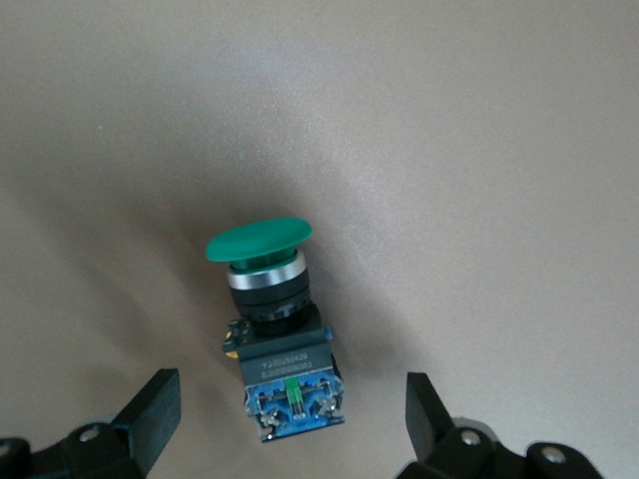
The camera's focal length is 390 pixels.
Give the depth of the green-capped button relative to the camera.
13.0 centimeters

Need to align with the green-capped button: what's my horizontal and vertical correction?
0.8 centimeters to the left; 6.2 centimeters up

